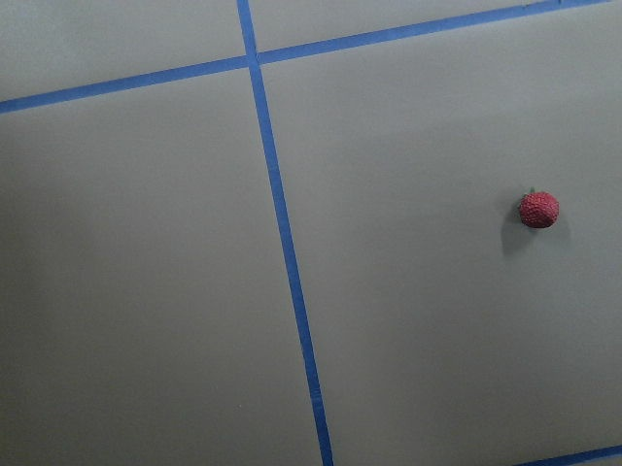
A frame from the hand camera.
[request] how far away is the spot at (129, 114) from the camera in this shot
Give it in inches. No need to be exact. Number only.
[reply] 15
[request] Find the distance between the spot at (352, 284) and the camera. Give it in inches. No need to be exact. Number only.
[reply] 15
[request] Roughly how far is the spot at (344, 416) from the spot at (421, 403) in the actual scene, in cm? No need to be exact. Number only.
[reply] 7
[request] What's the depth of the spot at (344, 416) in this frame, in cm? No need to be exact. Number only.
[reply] 40
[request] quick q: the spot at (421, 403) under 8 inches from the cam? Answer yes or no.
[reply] No
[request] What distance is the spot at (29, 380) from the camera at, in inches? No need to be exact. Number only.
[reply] 16
